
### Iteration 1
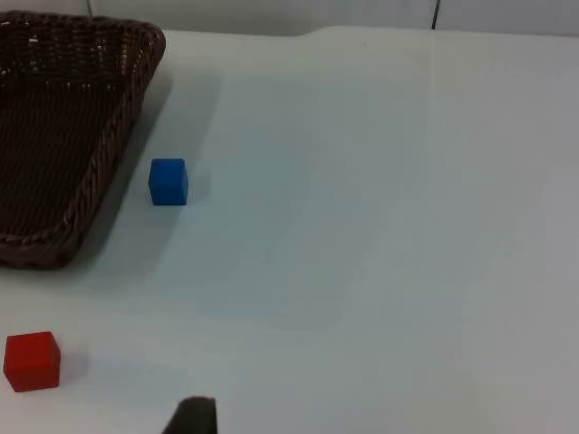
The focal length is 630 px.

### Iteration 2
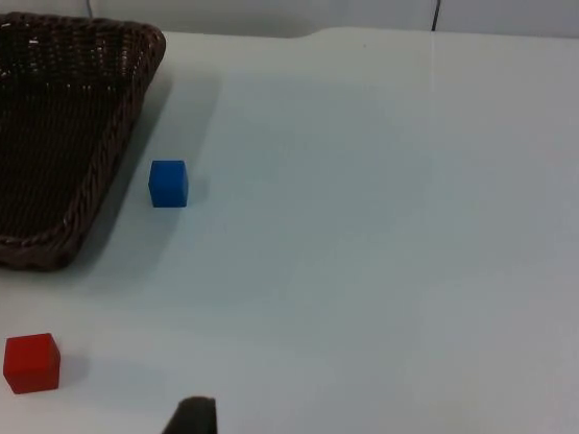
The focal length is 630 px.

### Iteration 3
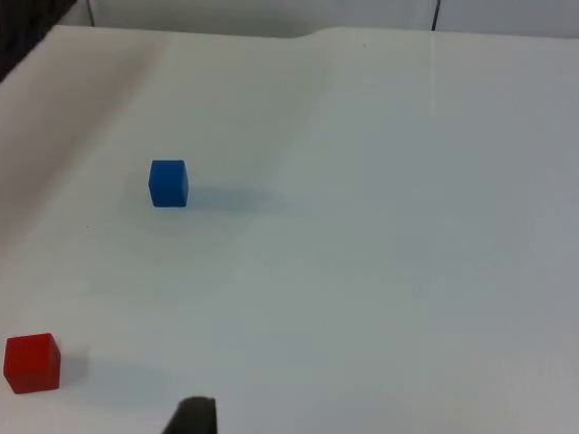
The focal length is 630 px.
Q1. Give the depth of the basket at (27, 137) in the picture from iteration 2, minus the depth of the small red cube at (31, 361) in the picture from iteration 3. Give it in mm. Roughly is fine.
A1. 179

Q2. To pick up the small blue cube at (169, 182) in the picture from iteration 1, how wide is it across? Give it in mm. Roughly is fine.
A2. 34

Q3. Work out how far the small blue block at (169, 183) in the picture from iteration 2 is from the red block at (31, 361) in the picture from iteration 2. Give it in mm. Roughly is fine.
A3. 187

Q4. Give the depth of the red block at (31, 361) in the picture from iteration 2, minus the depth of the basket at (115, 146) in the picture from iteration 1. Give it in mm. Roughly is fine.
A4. -108

